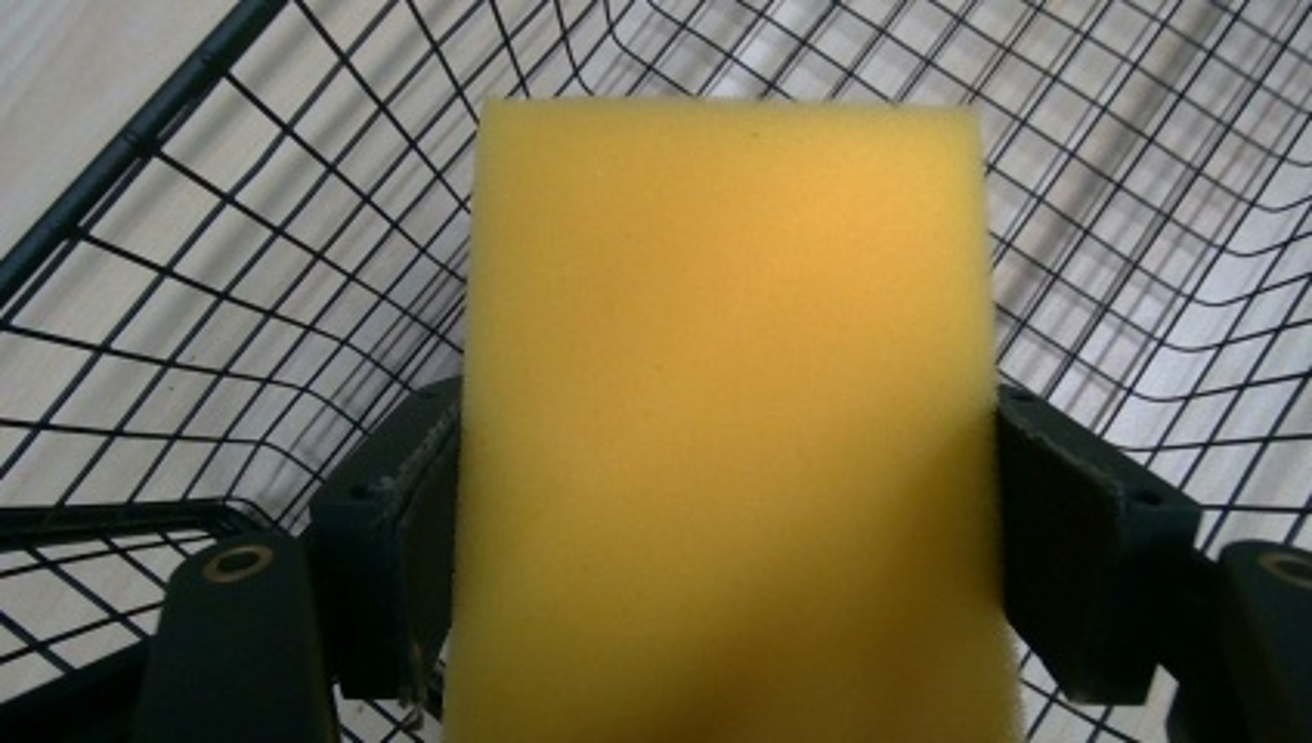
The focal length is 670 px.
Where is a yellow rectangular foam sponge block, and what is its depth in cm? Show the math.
Location: (725, 537)
Opposite edges: (465, 422), (988, 422)
Span in the image = 988 - 465 = 523 px
Physical span ≈ 6.2 cm
Depth = focal length · physical span / span in the image = 670 · 6.2 / 523 = 7.9 cm
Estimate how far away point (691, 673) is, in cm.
7.5
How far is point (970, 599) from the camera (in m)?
0.078
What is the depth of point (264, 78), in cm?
15.7
